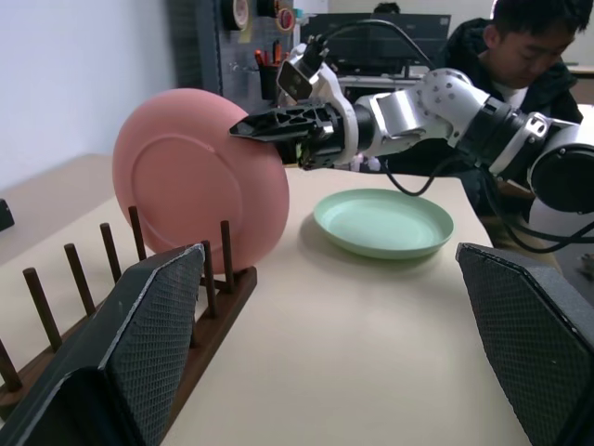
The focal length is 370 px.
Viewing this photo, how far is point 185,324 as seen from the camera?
0.285ft

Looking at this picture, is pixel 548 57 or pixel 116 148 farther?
pixel 548 57

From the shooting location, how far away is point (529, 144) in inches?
12.85

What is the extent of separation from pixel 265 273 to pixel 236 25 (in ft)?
2.893

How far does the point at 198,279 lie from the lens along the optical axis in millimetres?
99

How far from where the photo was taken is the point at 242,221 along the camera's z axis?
0.343m

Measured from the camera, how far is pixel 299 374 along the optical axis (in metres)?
0.297

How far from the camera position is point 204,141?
0.316m

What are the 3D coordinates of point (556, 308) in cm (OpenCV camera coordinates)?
(4.7, 1.5, 6.5)

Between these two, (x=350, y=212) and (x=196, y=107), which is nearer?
(x=196, y=107)

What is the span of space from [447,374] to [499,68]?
0.881m

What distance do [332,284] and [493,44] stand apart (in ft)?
2.750

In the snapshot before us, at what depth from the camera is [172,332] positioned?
79 mm

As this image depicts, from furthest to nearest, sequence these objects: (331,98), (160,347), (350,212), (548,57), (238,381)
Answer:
1. (548,57)
2. (350,212)
3. (331,98)
4. (238,381)
5. (160,347)

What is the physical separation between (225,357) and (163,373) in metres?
0.259

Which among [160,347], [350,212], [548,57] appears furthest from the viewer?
[548,57]

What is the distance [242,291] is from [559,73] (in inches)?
40.88

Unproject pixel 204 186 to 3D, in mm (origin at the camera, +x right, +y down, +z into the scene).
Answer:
(-84, -35, 333)

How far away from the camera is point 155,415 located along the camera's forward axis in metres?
0.069

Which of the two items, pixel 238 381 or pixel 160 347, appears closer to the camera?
pixel 160 347

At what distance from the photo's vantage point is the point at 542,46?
0.825m

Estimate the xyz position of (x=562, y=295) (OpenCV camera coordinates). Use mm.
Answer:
(50, 13, 68)

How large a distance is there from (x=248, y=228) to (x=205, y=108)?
11.3 cm
